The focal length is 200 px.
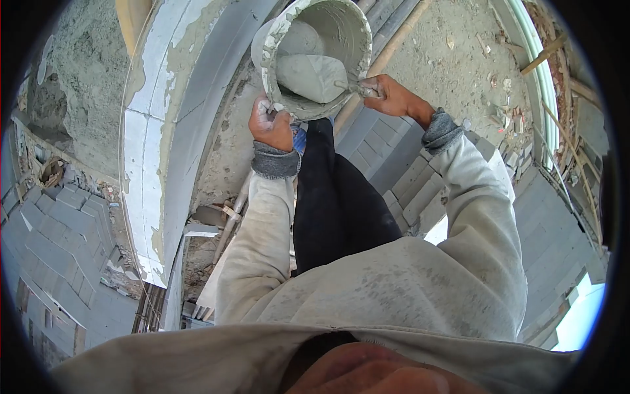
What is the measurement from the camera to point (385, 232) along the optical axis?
48.2 cm

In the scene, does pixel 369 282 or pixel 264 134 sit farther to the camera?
pixel 264 134

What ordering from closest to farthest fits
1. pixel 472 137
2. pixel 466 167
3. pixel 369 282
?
pixel 369 282 < pixel 466 167 < pixel 472 137

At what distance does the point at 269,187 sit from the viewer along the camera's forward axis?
0.33m

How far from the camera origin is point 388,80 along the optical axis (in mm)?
297

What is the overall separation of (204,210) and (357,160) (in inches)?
44.54

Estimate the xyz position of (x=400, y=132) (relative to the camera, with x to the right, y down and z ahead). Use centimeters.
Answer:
(44.4, -34.0, 86.5)

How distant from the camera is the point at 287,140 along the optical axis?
309 millimetres

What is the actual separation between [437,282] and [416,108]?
0.935 feet

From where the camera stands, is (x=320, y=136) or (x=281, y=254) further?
(x=320, y=136)

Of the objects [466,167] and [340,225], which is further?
[340,225]

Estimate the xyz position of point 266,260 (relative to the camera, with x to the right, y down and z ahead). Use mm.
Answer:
(-72, 100, 337)

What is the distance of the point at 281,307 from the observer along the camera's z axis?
255mm

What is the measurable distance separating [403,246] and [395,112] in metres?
0.23

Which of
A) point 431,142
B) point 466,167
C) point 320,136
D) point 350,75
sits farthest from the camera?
point 320,136

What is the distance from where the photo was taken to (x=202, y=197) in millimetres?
1348

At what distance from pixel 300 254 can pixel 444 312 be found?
1.287ft

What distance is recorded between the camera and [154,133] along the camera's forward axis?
1.061 feet

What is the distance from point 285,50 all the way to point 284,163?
0.28 meters

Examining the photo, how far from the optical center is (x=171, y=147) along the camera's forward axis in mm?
359

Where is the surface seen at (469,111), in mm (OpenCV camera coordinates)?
(1477, -839, 1265)

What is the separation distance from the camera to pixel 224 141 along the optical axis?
1128mm

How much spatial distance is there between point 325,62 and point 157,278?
1060mm
